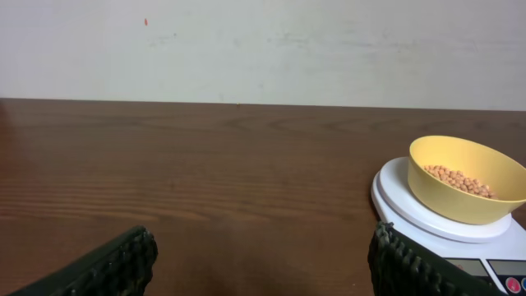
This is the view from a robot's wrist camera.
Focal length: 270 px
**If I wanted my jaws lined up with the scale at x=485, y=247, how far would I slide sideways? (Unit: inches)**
In the left-right direction, the scale at x=485, y=247 is displaced from the claw by 9.0 inches right.

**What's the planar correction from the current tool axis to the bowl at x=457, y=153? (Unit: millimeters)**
Aligning the claw with the bowl at x=457, y=153 in the gripper's frame takes 247 millimeters right and 84 millimeters down.

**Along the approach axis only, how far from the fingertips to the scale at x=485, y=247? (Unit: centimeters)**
Looking down the gripper's axis, the fingertips are behind the scale at x=485, y=247 by 13.0 centimeters.

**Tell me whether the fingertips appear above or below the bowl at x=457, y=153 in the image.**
In the image, the fingertips are below the bowl at x=457, y=153.

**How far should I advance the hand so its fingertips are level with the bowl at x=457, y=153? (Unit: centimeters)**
The axial distance from the jaws to the bowl at x=457, y=153 is 23.3 centimeters.

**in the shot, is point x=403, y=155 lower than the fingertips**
No.

